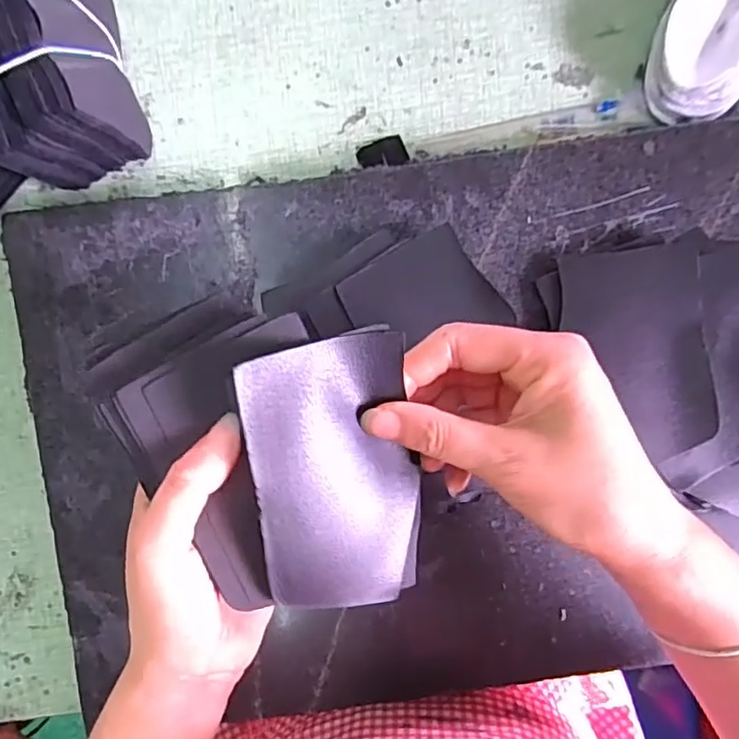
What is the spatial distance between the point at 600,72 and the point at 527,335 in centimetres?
23.2

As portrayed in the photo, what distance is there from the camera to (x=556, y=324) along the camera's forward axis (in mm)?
342

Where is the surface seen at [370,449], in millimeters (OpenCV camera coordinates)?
(0, 35, 248)

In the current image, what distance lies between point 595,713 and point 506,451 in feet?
1.065

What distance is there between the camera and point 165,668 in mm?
220

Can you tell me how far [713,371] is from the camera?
0.335m

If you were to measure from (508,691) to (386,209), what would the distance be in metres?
0.300

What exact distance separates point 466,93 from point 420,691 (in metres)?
0.348

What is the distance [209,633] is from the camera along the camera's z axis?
229mm

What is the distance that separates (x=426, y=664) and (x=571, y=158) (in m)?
0.292

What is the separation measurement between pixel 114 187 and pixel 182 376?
187 millimetres

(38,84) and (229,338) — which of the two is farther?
(38,84)

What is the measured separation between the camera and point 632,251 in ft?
1.121

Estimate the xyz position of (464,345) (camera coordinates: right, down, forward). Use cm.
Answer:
(3.7, -0.7, 24.5)

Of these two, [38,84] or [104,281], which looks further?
[104,281]

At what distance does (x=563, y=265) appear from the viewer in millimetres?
345

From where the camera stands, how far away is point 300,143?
0.374m

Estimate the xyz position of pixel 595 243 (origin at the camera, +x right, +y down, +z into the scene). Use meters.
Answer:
(0.122, -0.065, 0.357)

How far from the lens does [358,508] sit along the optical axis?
0.247m

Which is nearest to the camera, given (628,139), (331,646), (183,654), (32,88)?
(183,654)

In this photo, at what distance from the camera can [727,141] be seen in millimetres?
372

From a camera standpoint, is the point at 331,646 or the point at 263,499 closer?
the point at 263,499

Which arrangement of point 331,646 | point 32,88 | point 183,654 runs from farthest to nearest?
point 331,646
point 32,88
point 183,654
